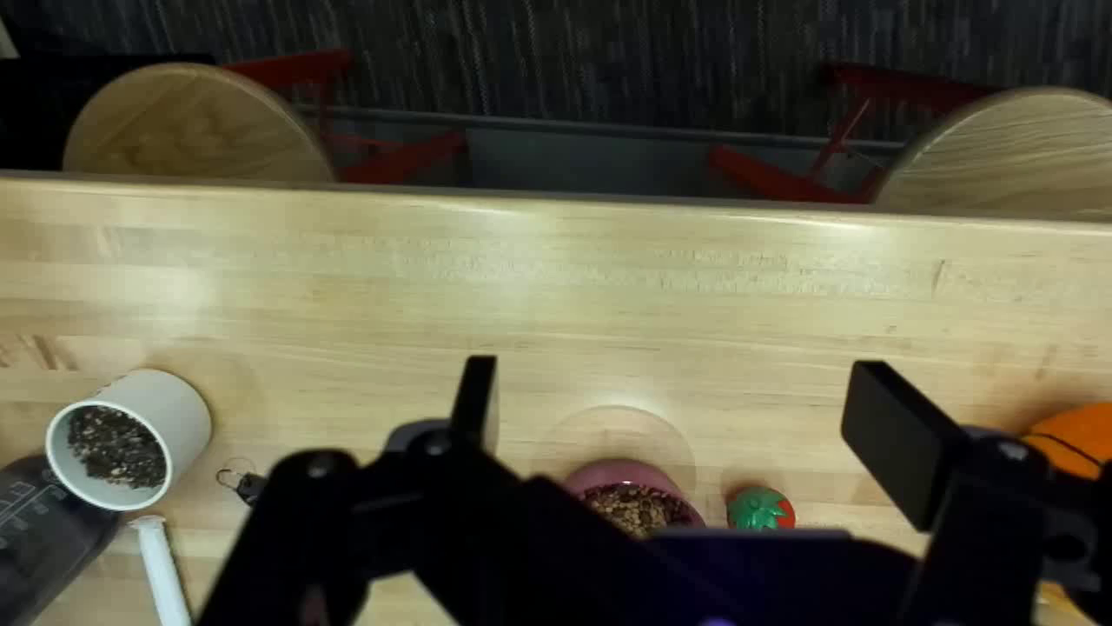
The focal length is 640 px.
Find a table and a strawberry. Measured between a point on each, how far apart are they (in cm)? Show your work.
Table: at (557, 295), depth ≈ 41.9 cm
Strawberry: at (760, 509), depth ≈ 42.8 cm
Offset across the image ≈ 19.8 cm
Depth offset = 42.8 − 41.9 = 0.9 cm
Total distance = √(offset across the image² + depth offset²) = √(19.8² + 0.9²) = 19.8 cm
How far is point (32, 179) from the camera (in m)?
0.412
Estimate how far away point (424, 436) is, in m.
0.114
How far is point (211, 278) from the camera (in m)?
0.425
